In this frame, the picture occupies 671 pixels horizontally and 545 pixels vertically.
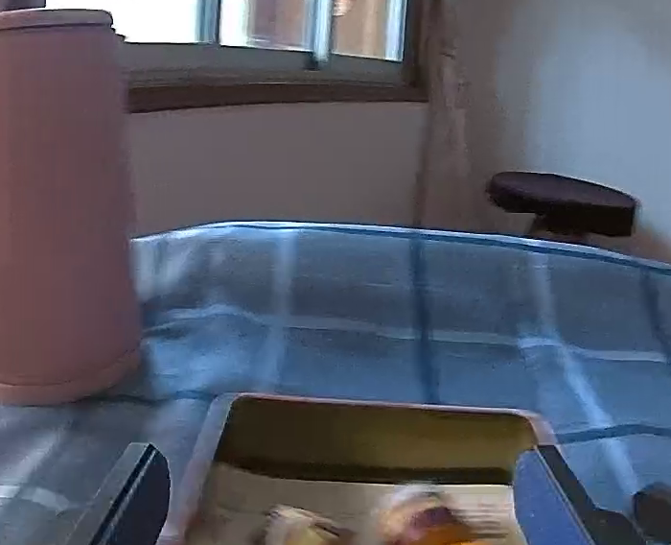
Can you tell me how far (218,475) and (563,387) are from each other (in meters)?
0.233

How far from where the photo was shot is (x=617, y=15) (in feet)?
7.261

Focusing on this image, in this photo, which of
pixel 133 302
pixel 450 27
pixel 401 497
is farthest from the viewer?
pixel 450 27

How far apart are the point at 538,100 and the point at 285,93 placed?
4.623 ft

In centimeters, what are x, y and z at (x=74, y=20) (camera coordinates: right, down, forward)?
(-14.1, -13.8, 27.7)

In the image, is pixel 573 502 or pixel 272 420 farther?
pixel 272 420

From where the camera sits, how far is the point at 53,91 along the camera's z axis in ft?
0.932

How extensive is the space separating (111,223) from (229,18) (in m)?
1.390

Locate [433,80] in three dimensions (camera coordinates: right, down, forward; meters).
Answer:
(0.428, -0.843, 2.466)

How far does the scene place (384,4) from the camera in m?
2.287

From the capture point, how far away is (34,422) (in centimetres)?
29.4

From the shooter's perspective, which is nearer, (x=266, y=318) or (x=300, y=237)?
(x=266, y=318)

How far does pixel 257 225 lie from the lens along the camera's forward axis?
495mm

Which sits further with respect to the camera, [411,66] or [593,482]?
[411,66]

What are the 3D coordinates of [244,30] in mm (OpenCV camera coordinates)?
(-266, -714, 1623)

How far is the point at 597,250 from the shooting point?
1.600 ft

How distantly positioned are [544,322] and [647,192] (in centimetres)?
231.7

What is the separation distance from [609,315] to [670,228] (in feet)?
7.529

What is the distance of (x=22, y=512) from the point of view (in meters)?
0.222

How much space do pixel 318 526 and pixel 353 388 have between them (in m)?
0.154

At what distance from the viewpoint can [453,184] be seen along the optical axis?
101.14 inches

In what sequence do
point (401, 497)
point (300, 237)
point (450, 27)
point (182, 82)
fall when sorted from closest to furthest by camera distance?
1. point (401, 497)
2. point (300, 237)
3. point (182, 82)
4. point (450, 27)

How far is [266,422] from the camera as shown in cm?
27.1
